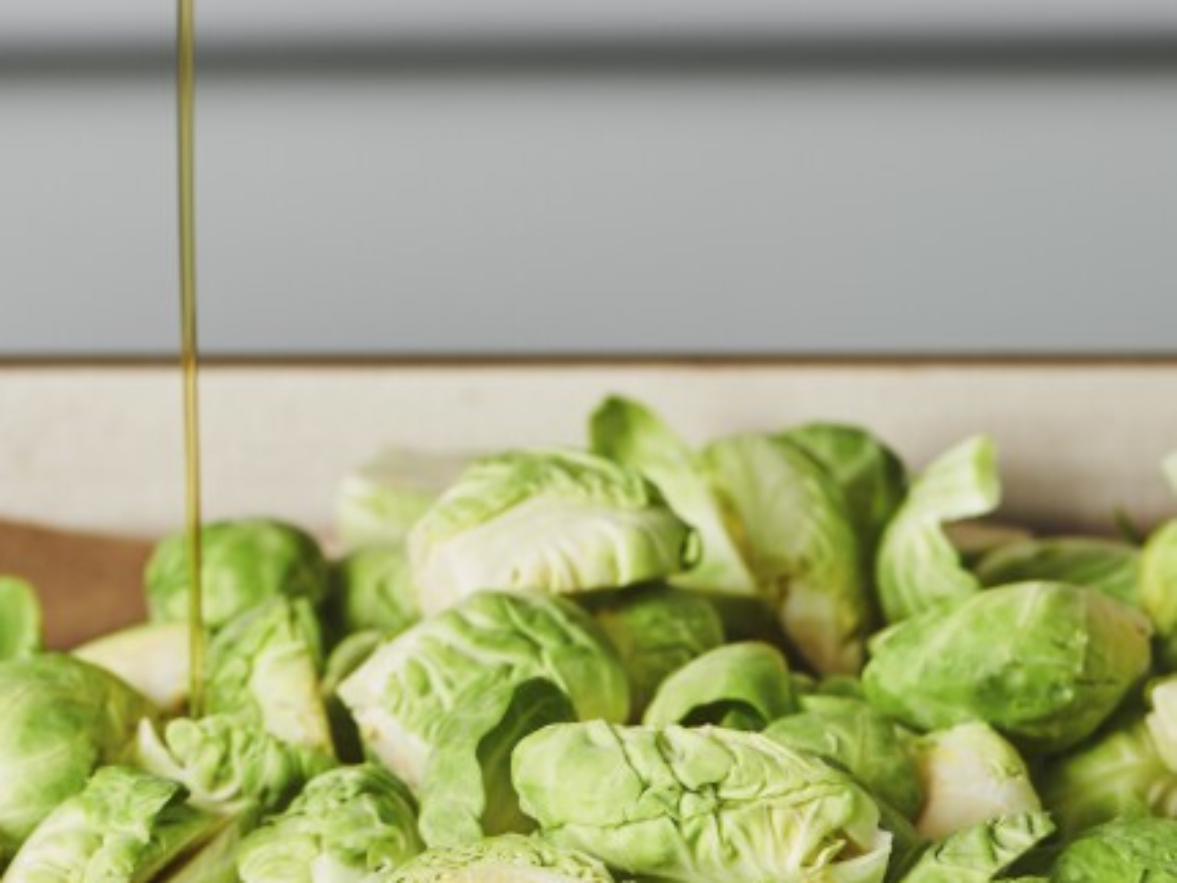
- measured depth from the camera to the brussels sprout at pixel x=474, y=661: 21.0 in
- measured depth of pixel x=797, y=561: 23.3 in
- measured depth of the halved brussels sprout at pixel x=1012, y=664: 21.1 in
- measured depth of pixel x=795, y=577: 23.3 in
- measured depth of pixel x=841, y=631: 23.2 in
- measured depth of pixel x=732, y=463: 24.0 in
